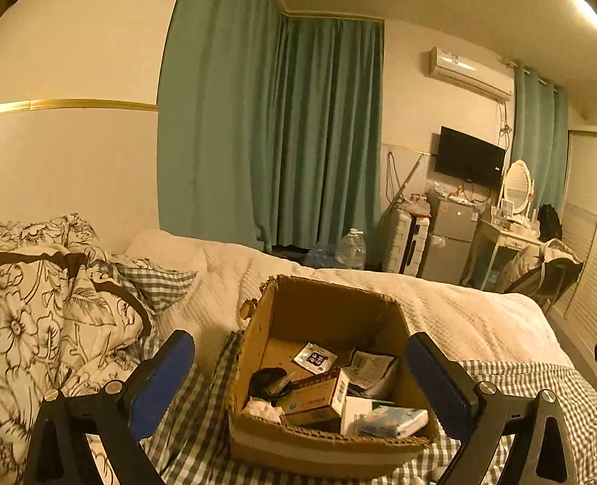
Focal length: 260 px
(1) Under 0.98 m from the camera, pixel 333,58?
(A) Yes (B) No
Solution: B
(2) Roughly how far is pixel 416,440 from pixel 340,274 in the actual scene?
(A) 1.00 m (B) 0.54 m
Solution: B
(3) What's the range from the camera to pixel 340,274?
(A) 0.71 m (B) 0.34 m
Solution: A
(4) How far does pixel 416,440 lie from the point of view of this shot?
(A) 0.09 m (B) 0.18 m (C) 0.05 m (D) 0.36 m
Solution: B
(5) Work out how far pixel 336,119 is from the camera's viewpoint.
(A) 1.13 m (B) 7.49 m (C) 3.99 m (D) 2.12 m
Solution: D
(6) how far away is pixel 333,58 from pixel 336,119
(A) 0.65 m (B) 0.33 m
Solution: A
